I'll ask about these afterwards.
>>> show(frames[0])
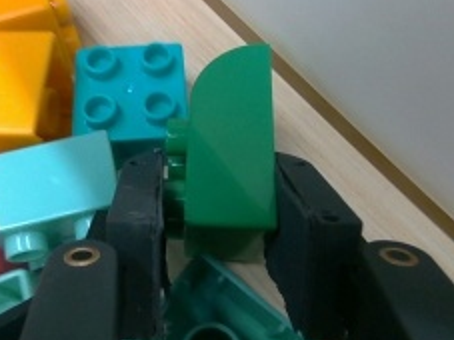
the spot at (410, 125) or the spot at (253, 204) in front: spot at (253, 204)
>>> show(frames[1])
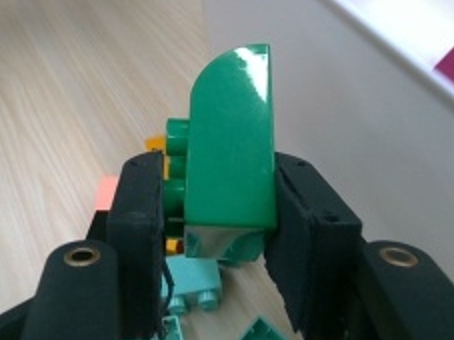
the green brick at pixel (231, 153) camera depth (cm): 9.5
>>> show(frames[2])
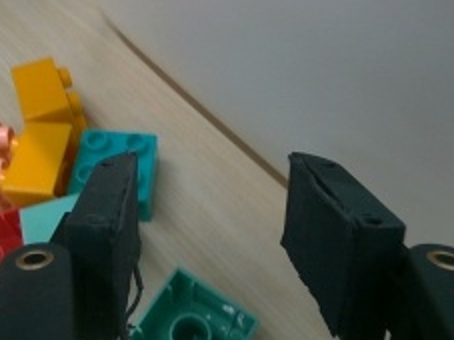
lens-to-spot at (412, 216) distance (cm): 12.7
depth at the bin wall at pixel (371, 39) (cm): 11.4
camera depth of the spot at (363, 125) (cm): 13.4
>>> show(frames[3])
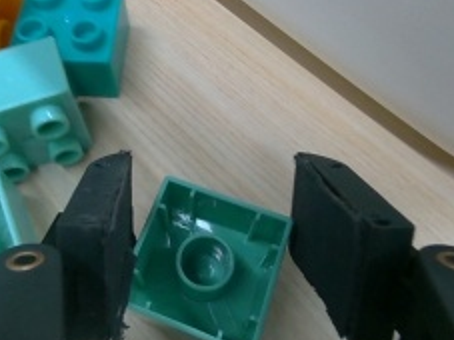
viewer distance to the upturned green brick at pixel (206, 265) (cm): 10.1
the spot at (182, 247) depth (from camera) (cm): 9.0
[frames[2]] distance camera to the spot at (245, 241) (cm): 17.6
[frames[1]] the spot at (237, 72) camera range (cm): 10.4
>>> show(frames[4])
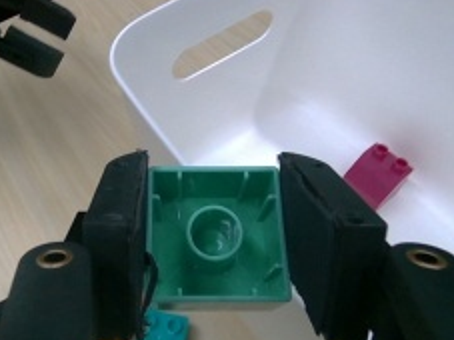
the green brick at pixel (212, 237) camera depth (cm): 10.3
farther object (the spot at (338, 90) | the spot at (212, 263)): spot at (338, 90)
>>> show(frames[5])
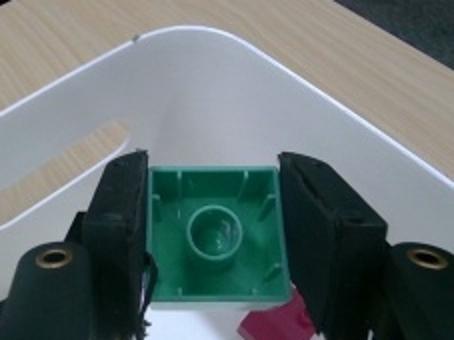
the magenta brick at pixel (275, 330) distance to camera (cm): 23.4
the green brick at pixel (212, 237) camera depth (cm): 10.4
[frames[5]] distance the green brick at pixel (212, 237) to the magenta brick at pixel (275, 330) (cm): 15.0
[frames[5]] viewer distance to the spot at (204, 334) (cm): 25.6
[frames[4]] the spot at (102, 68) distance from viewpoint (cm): 42.4
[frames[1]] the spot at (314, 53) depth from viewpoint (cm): 15.8
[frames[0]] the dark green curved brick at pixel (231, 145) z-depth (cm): 8.4
